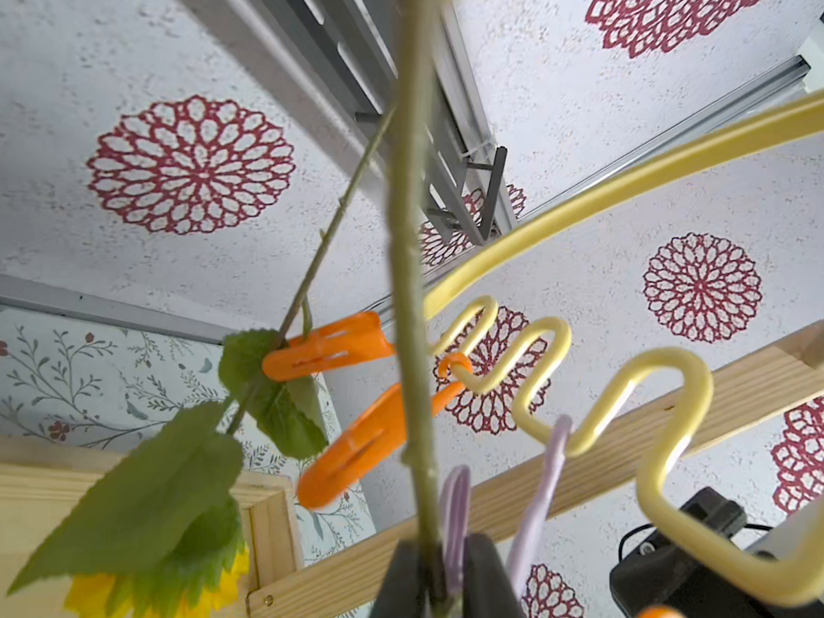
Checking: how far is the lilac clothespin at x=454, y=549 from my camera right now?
approx. 7.2 cm

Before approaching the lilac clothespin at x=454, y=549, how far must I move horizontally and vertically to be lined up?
0.0 cm left, then 2.3 cm up

